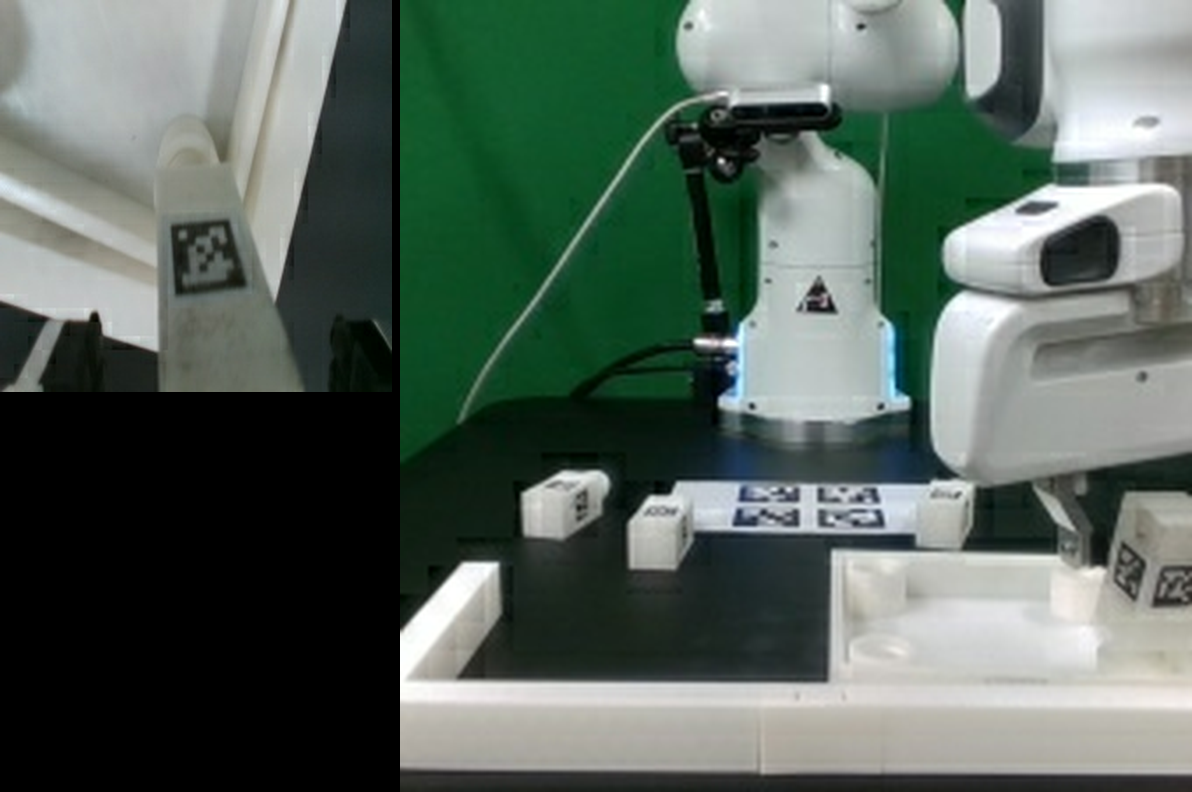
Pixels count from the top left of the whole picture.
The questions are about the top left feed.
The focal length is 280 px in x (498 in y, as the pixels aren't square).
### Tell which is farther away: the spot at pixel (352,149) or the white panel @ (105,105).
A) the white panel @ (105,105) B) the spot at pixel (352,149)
B)

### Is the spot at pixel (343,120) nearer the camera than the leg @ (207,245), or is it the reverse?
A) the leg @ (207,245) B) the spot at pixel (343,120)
A)

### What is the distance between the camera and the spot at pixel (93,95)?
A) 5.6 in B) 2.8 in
A)

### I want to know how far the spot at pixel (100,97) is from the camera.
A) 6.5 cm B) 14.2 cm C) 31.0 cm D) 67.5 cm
B)

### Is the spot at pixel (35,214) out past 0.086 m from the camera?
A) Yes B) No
A)

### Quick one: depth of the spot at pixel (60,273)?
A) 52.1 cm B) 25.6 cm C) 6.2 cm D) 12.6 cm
D)

